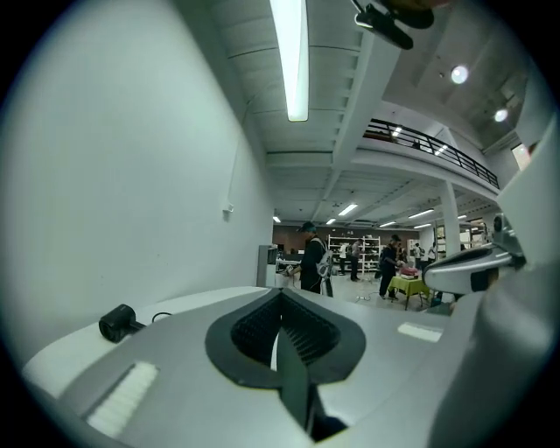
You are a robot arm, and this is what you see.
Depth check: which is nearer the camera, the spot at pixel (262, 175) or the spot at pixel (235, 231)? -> The spot at pixel (235, 231).
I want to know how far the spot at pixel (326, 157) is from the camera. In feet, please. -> 6.9 ft.
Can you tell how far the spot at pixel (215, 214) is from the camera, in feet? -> 3.0 ft.
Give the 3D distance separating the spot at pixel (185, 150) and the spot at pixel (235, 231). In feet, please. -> 2.7 ft.
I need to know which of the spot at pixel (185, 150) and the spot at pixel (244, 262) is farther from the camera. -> The spot at pixel (244, 262).
